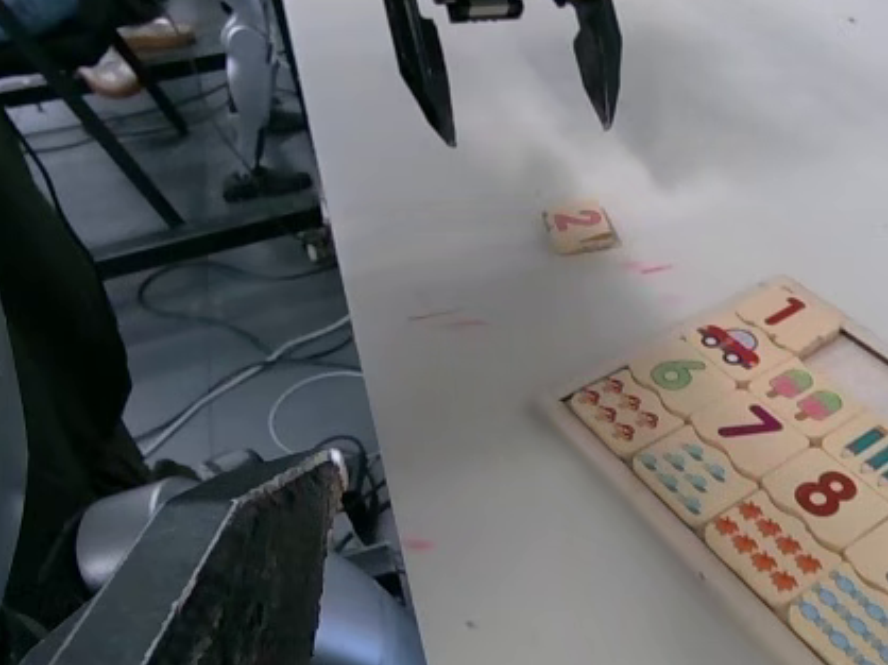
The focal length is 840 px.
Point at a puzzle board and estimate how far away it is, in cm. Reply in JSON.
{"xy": [757, 428], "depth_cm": 29.1}
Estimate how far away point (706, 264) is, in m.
0.37
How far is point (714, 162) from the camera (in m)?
0.43
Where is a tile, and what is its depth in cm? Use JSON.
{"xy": [814, 489], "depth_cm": 27.0}
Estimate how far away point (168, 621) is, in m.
0.06
